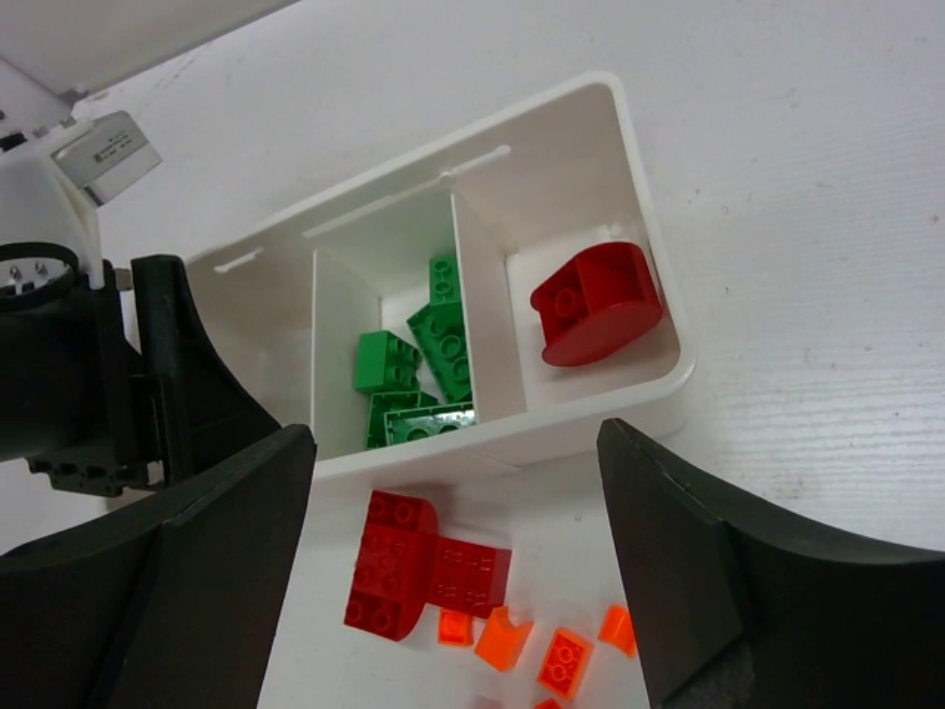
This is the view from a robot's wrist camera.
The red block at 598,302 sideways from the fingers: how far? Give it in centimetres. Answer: right: 5.8 centimetres
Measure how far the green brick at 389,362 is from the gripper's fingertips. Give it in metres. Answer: about 0.167 metres
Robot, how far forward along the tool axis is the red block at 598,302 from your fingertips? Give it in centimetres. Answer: about 9.5 centimetres
